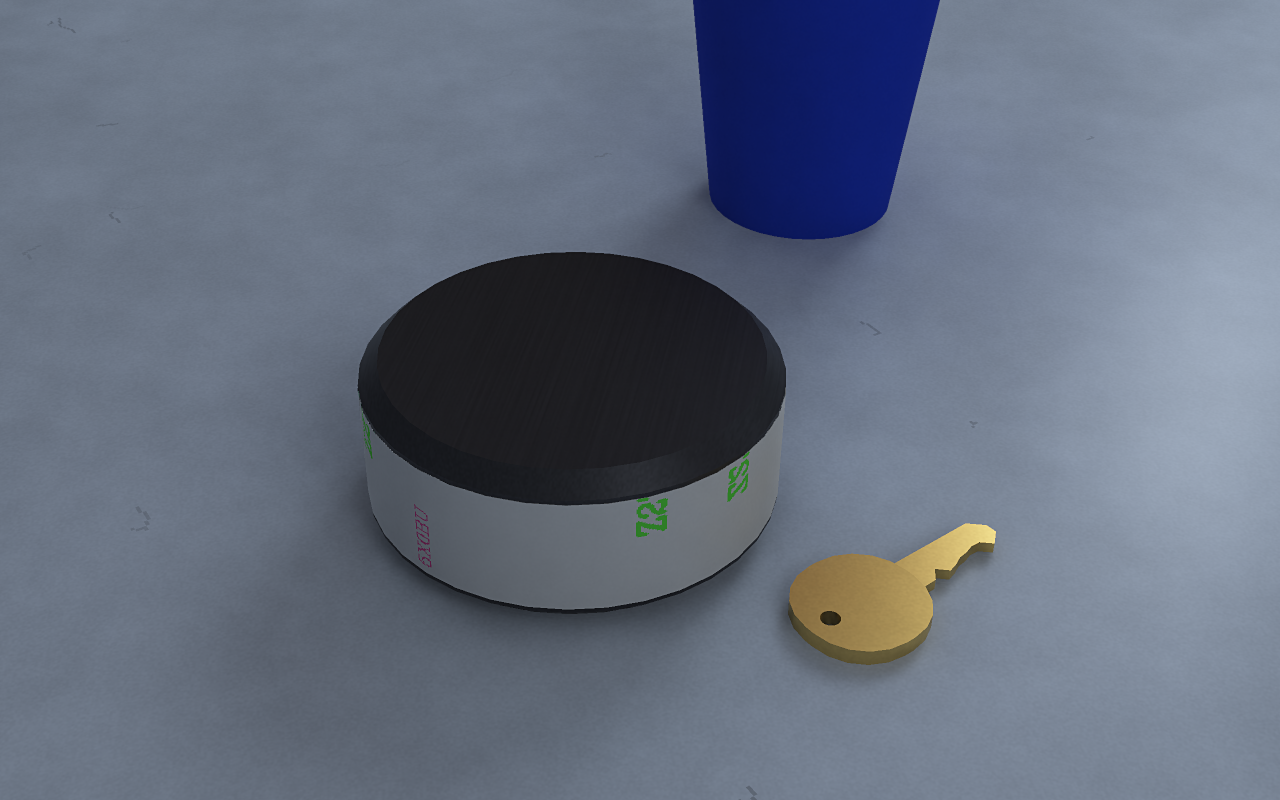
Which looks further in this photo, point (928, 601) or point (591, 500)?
point (928, 601)

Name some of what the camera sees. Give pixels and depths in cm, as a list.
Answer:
- key (878, 598): 30.9 cm

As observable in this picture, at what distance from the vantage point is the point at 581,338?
0.323 m

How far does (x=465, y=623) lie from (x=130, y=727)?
2.46 inches

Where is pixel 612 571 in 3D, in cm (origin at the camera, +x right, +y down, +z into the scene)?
(-0.5, 3.2, 29.8)

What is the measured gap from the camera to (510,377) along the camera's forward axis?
31.2 cm

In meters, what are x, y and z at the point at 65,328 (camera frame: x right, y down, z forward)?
(-0.138, -0.017, 0.387)

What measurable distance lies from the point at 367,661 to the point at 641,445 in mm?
64

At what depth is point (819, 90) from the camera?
0.397 meters

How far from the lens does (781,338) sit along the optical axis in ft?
1.274

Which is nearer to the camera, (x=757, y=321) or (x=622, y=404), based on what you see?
(x=622, y=404)

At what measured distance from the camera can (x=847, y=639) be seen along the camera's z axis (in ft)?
0.982

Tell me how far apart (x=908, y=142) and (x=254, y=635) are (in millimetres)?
259

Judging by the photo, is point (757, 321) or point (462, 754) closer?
point (462, 754)

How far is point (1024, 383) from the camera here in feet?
1.228

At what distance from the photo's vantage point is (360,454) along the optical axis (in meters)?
0.349

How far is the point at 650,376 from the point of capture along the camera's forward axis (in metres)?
0.313

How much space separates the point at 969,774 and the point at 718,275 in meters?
0.169
